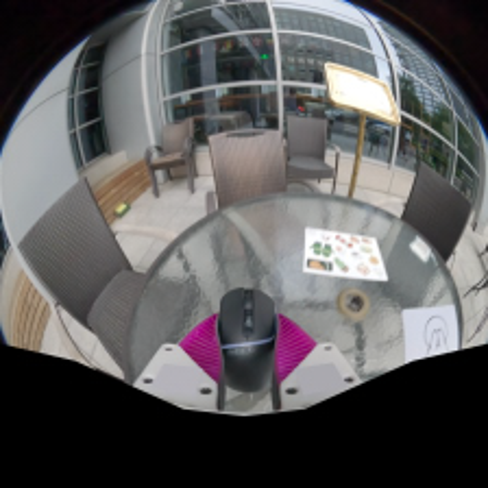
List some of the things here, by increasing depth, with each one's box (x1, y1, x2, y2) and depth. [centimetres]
1. tape roll: [338, 288, 370, 322], 31.9 cm
2. white paper with drawing: [303, 227, 388, 281], 43.3 cm
3. brown wicker chair: [207, 129, 288, 211], 115.9 cm
4. brown wicker chair: [288, 115, 340, 192], 202.2 cm
5. green yellow object: [115, 203, 131, 218], 217.8 cm
6. brown wicker chair: [144, 118, 196, 198], 234.7 cm
7. wooden bench: [94, 159, 150, 224], 237.1 cm

